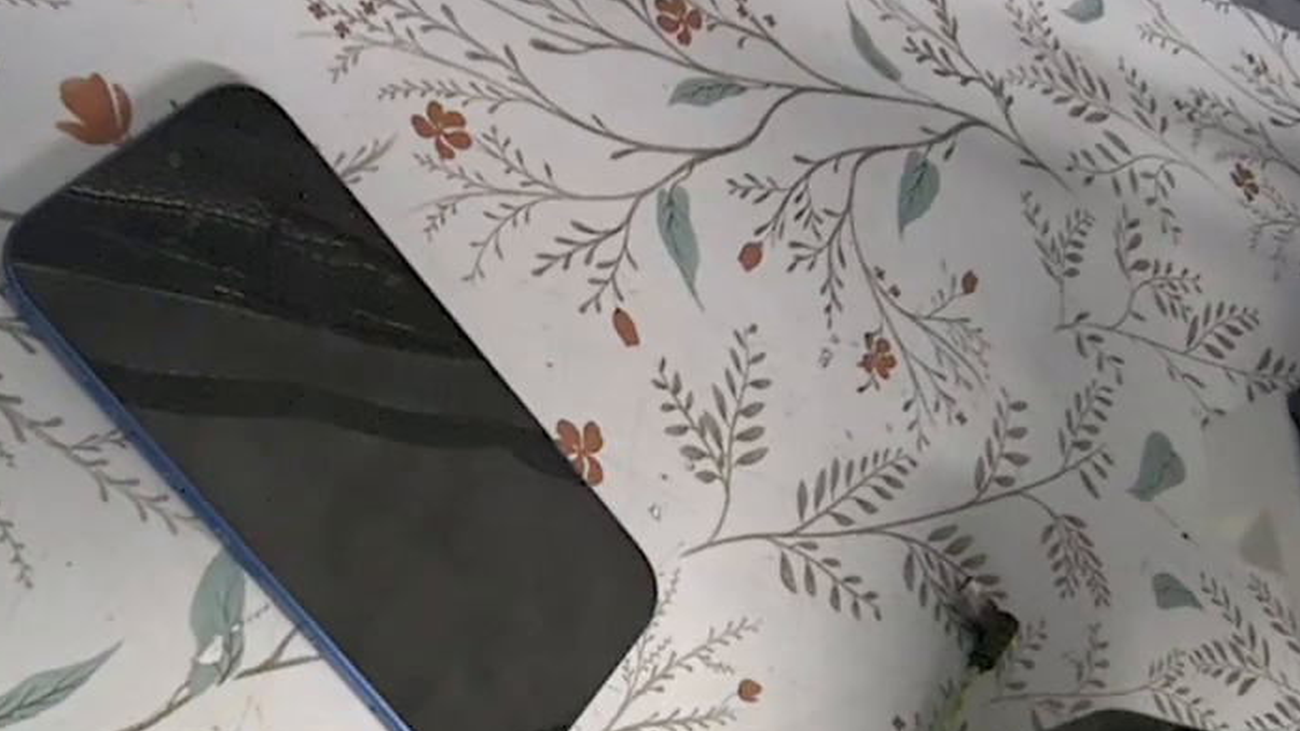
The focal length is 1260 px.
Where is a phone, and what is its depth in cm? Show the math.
Position in the image: (206, 273)
Opposite edges: (107, 158), (582, 709)
Span in pixels = √((582 − 107)² + (709 − 158)²) = 727 px
True span ≈ 14.7 cm
Distance = focal length × true span / span in pixels = 1260 × 14.7 / 727 = 25.5 cm
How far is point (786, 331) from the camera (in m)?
0.34
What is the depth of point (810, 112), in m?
0.37
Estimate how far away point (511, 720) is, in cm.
27.0
